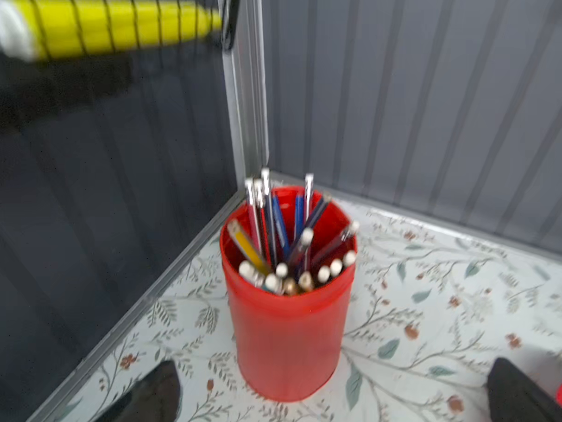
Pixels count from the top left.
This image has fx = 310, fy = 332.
> Estimate how far the spot at column 43, row 252 lies from the spot at column 262, row 300 in the physical scene. Give it in cm. Number only.
22.7
> camera to the spot at column 262, row 300 distance pls
Give it in cm. Number only.
20.3
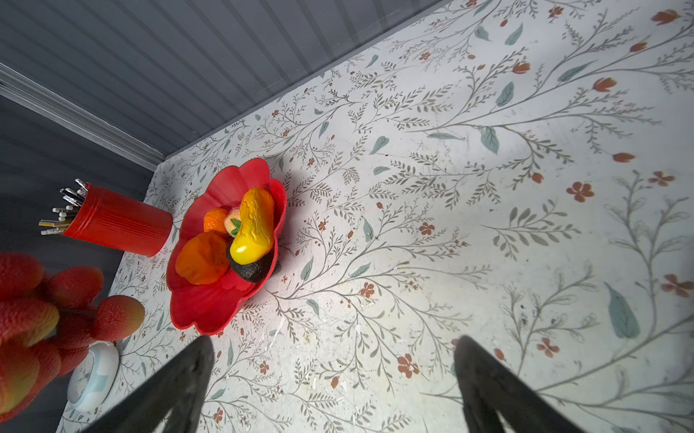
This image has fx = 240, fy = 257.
> Estimate how far the spot at column 111, row 362 lies from the spot at column 289, row 353 in the physical scene. Give it in cm. Number only.
40.9
> camera to the spot at column 467, row 208 distance pls
Give it in cm. Number only.
24.9
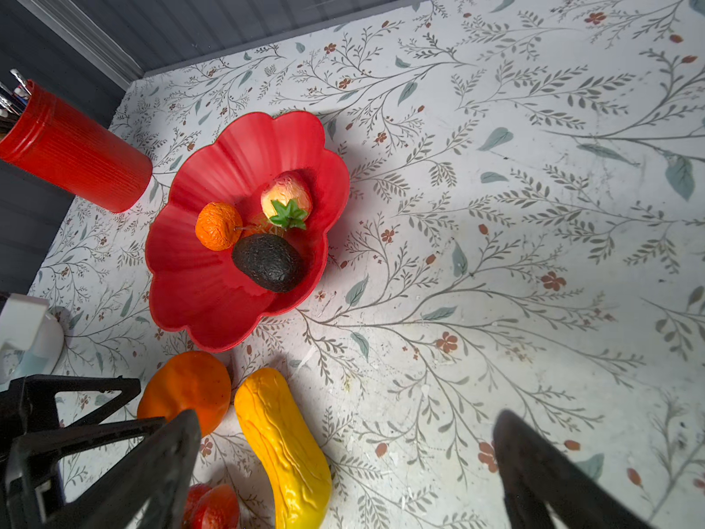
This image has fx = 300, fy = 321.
> Estimate how far the spot at column 339, row 204 lies from the spot at column 263, row 33 in the physical scene. Give it in cm. Number only.
44.1
> camera to the spot at column 339, row 204 distance pls
Give it in cm. Number only.
26.6
